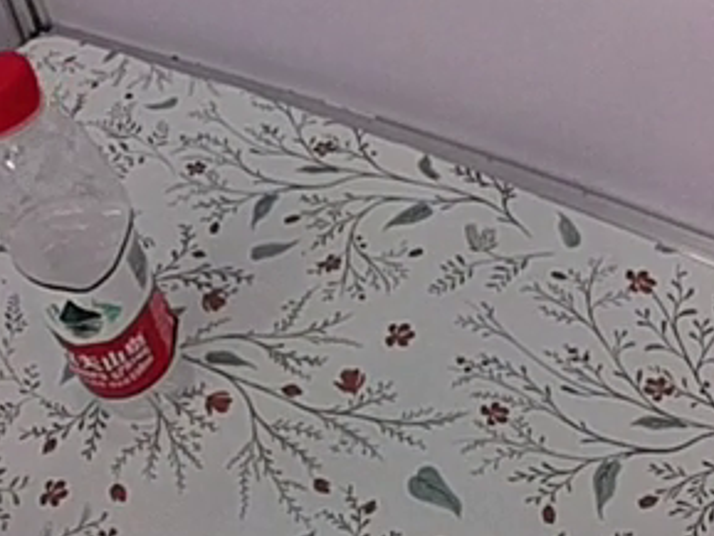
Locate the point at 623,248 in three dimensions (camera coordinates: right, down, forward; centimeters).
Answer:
(16.3, -1.3, 49.9)

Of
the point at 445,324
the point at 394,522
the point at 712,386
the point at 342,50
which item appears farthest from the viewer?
the point at 342,50

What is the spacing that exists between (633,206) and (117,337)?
338 mm

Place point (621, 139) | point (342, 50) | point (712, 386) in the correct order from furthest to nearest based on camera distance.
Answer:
point (342, 50) → point (621, 139) → point (712, 386)

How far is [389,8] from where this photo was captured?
0.547 metres

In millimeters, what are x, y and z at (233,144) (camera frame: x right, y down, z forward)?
(-90, -90, 608)

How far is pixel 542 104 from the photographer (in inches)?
20.76

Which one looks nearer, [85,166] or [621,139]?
[85,166]

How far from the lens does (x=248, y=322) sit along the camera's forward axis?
19.43 inches

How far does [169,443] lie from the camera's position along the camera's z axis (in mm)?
444

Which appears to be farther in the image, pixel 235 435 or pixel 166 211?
pixel 166 211

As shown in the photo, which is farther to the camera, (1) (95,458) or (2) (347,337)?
(2) (347,337)

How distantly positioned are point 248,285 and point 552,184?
210mm

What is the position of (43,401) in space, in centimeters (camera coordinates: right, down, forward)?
(-18.7, 7.6, 47.4)

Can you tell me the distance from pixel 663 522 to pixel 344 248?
0.253 meters

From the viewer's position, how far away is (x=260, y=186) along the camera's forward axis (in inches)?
22.53

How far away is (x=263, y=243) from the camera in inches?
21.12

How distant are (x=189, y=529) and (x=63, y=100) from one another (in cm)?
42.2

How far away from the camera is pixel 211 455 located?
0.436 m

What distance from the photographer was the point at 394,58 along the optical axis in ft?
1.884

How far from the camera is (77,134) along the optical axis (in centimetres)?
33.7

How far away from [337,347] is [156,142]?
24.7 cm

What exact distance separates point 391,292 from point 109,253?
0.618ft
